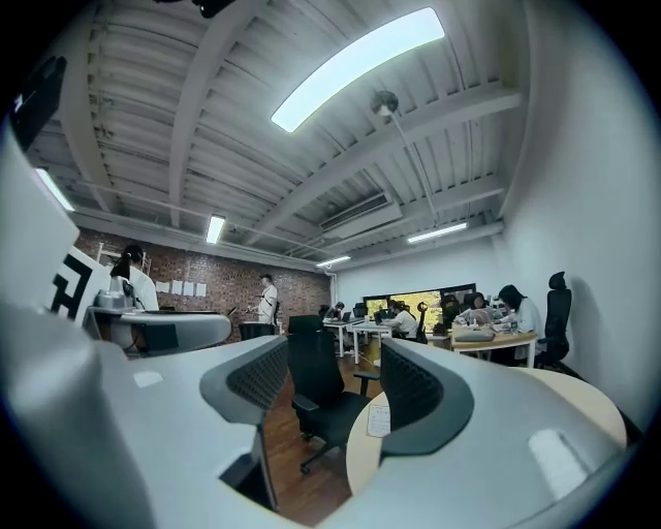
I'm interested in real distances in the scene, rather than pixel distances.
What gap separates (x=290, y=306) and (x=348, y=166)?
162.25 inches

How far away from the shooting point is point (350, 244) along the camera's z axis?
15.302ft

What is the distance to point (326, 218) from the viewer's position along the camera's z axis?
3175 mm

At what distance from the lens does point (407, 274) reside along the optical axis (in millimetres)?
4222

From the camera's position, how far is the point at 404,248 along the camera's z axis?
12.791 ft

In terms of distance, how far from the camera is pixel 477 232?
103.24 inches

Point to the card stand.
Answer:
[379,418]

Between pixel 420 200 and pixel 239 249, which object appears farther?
pixel 239 249

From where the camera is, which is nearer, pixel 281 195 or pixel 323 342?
pixel 323 342

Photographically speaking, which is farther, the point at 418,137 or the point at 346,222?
the point at 346,222

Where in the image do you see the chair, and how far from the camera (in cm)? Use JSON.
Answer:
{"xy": [315, 387], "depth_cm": 97.3}

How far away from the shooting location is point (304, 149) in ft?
5.20

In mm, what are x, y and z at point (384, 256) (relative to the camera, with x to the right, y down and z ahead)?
(1374, -177, 4098)

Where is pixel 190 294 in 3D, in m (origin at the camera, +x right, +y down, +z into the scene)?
(-3.135, 0.694, 2.698)

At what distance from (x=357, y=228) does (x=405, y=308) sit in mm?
1716

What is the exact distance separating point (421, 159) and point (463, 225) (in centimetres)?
142.5

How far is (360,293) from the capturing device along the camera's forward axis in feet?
16.82

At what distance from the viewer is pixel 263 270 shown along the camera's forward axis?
13.862ft

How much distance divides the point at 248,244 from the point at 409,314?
147.93 inches
